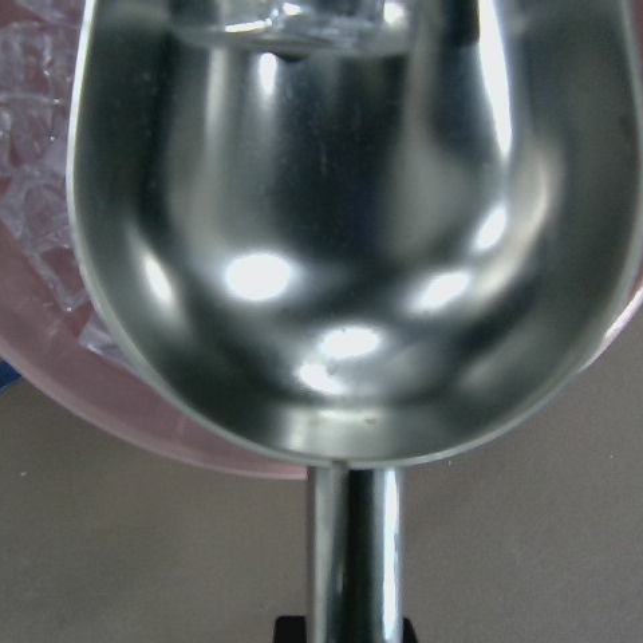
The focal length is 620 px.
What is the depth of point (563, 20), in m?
0.124
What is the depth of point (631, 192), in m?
0.123
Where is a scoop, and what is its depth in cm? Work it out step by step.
Pixel: (359, 244)
Edge pixels: (106, 321), (610, 321)
Size in pixels = 610 − 106 = 504 px
Actual size ≈ 9.6 cm
Depth = focal length × actual size ÷ size in pixels = 620 × 9.6 ÷ 504 = 11.8 cm
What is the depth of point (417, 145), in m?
0.125
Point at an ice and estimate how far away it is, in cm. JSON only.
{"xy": [26, 56], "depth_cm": 17.3}
